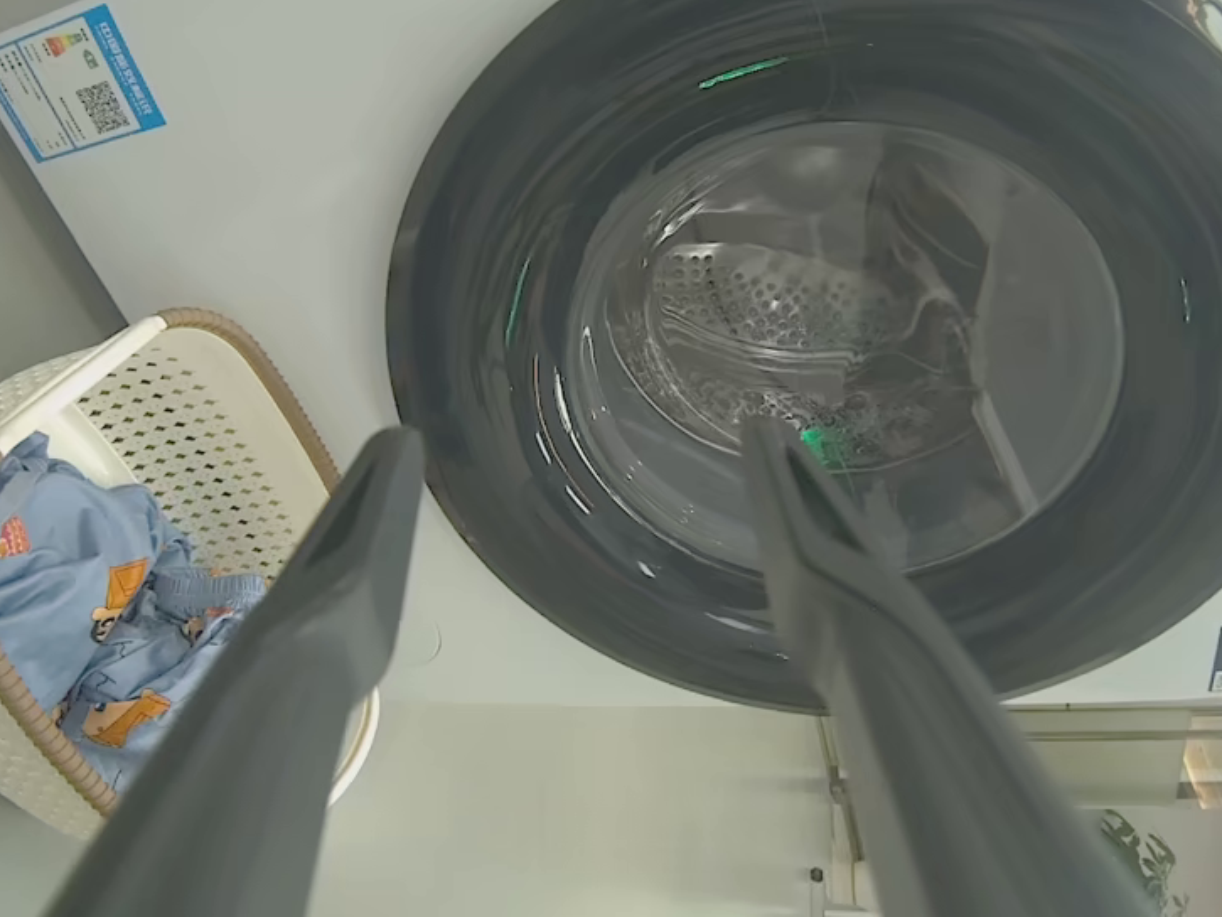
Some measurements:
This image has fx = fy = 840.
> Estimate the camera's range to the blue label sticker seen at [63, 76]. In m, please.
About 0.445 m.
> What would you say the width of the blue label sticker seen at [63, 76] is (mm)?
About 64 mm.
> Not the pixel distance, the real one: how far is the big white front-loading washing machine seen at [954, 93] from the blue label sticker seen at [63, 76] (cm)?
About 45.3 cm.
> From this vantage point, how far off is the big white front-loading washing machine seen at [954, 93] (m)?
About 0.372 m.
